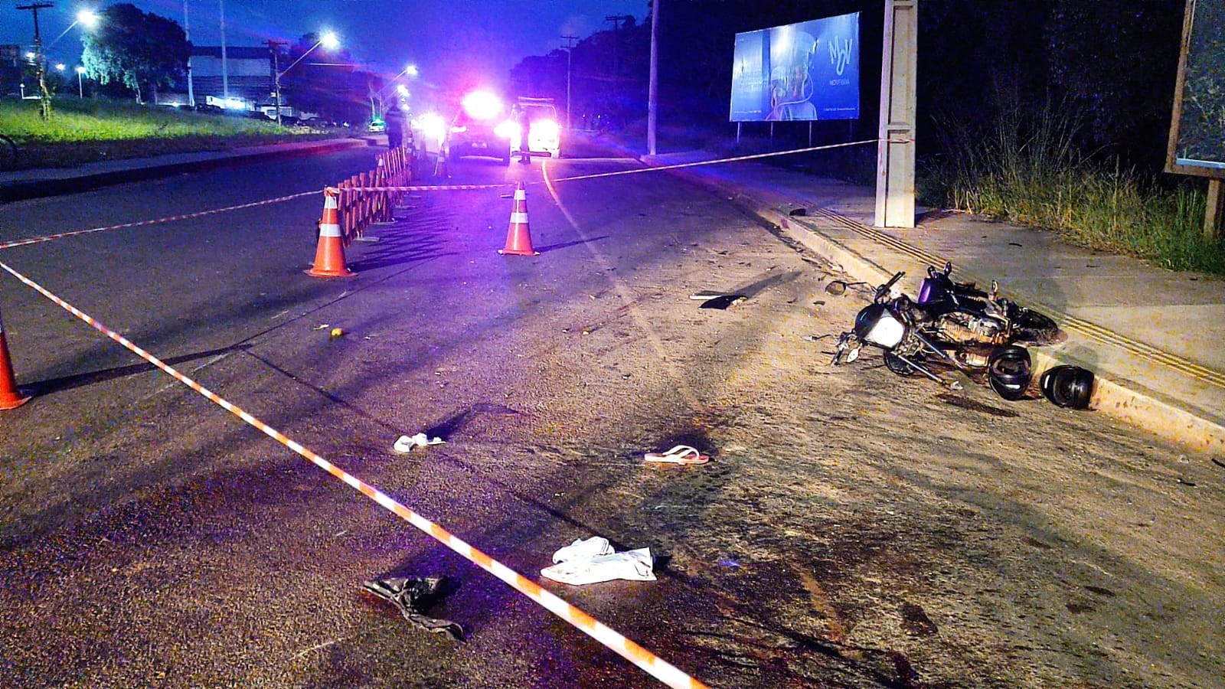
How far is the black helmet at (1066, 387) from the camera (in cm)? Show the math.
Edges: (1038, 385), (1094, 385)
Real size ≈ 36.7 cm
Size in the image = 1094 − 1038 = 56 px
Focal length ≈ 1040 px
Depth = focal length × real size ÷ size in the image = 1040 × 36.7 ÷ 56 = 681.6 cm
